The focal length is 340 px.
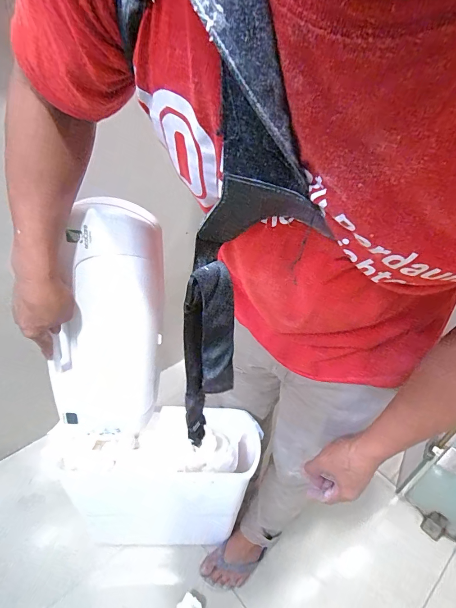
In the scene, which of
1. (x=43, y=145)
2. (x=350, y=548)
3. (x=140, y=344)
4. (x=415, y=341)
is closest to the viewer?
(x=43, y=145)

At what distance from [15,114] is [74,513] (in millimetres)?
1019

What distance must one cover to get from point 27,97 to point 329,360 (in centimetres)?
48.8

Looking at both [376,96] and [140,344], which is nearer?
[376,96]

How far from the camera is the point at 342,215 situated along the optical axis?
0.703 ft

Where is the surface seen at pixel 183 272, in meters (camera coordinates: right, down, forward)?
(-0.143, -0.096, 1.093)

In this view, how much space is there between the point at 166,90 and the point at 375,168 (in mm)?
153

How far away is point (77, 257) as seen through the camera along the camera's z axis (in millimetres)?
476

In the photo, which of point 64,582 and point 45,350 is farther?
point 64,582

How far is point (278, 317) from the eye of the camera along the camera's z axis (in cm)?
40.9

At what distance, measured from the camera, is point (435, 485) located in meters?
0.960

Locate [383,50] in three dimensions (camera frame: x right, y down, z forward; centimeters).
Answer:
(6.2, -10.0, 14.4)

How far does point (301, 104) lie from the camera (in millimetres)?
185

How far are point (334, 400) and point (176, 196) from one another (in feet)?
2.363

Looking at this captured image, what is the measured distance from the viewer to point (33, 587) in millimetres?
808

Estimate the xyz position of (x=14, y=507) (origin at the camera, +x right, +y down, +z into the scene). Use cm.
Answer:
(-60.1, 57.3, 91.6)

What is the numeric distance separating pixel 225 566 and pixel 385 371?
72.6 cm

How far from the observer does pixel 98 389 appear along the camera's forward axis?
22.69 inches

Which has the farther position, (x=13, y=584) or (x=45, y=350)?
(x=13, y=584)

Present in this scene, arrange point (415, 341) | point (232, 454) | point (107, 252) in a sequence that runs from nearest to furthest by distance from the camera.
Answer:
point (415, 341), point (107, 252), point (232, 454)

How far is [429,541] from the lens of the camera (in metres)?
0.975

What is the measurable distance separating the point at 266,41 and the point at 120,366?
0.497 m

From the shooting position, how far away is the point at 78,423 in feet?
1.956
